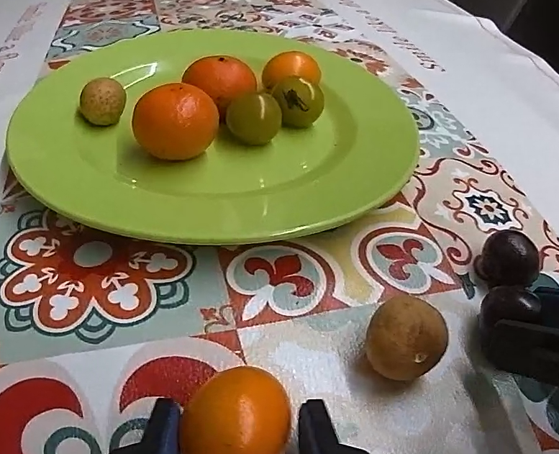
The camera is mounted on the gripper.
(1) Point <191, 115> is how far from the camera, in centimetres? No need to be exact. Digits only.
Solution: 19
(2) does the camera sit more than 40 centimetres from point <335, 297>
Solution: No
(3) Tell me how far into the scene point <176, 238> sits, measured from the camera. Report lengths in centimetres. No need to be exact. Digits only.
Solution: 15
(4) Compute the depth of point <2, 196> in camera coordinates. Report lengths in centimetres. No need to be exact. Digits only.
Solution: 19
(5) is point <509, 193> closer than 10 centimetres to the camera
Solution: No
